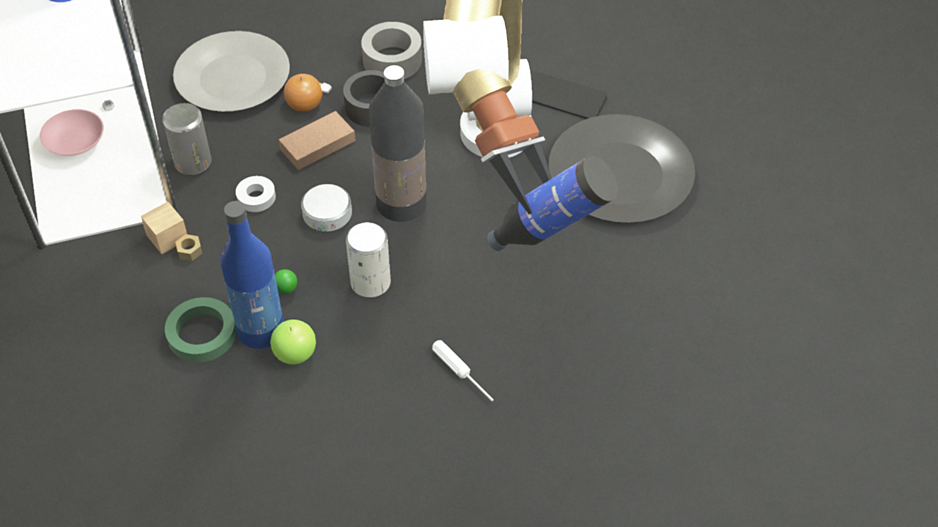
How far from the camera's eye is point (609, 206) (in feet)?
7.254

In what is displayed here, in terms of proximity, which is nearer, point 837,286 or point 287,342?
point 287,342

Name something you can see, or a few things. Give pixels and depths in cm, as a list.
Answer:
- ball (286, 281): 207.1 cm
- bowl (72, 132): 231.3 cm

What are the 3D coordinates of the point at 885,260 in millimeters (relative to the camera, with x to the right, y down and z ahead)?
(706, -6, 2148)

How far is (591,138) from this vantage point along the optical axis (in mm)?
2307

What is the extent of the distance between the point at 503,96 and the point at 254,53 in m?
0.858

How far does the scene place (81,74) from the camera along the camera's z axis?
6.436ft

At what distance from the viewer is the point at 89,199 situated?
221.8cm

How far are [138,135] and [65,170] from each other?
0.471ft

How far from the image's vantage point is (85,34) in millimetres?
2018

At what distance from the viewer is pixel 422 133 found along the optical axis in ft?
6.782

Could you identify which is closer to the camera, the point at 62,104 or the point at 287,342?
the point at 287,342

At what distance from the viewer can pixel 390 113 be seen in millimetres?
2004

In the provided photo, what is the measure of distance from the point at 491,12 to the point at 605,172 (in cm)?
27.9

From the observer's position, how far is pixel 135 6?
254.1 centimetres

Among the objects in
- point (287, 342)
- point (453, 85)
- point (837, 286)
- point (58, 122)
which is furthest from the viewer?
point (58, 122)

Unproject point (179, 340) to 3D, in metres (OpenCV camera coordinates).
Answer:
(-0.459, 0.123, 2.012)

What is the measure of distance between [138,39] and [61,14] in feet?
1.259
